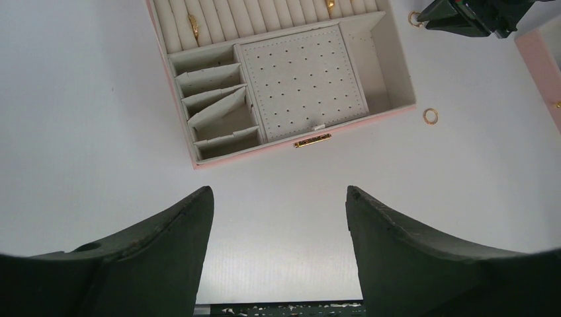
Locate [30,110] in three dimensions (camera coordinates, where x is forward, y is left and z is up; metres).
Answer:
(0.300, 0.268, 0.052)

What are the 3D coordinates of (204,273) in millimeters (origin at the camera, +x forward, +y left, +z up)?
(325, 89, -131)

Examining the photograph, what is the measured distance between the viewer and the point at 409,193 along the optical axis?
0.371 meters

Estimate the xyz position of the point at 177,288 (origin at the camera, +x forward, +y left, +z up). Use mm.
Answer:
(98, 36, -45)

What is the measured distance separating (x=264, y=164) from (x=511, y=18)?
305 mm

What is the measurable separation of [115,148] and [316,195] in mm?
237

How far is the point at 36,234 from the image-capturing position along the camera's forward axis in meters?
0.297

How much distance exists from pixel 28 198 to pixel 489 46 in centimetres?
60.5

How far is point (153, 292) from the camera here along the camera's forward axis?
8.0 cm

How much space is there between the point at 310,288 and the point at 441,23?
1.194 feet

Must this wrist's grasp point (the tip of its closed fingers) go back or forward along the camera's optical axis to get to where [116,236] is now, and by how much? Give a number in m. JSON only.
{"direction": "back", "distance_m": 0.064}

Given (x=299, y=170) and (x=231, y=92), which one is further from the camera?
(x=299, y=170)

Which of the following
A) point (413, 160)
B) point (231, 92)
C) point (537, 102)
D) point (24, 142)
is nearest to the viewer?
point (231, 92)

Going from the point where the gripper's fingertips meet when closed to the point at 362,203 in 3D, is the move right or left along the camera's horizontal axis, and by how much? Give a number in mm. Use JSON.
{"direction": "right", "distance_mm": 35}

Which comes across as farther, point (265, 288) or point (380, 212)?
point (265, 288)

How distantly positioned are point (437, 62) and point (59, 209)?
49.4 centimetres

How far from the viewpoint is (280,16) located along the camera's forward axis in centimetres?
27.9

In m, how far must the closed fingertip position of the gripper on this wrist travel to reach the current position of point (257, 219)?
0.197

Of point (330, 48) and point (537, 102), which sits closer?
point (330, 48)

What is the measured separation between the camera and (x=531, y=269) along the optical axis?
0.042 meters

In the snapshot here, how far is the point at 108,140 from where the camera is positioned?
0.312 metres

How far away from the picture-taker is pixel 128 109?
1.037 feet

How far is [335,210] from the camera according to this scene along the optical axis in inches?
13.91

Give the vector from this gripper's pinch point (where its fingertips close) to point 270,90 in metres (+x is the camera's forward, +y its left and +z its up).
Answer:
(0.116, 0.009, 0.082)

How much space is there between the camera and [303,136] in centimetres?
26.3

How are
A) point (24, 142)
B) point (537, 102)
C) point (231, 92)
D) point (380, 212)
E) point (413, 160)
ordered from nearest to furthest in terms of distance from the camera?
1. point (380, 212)
2. point (231, 92)
3. point (24, 142)
4. point (413, 160)
5. point (537, 102)

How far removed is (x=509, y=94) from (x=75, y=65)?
558mm
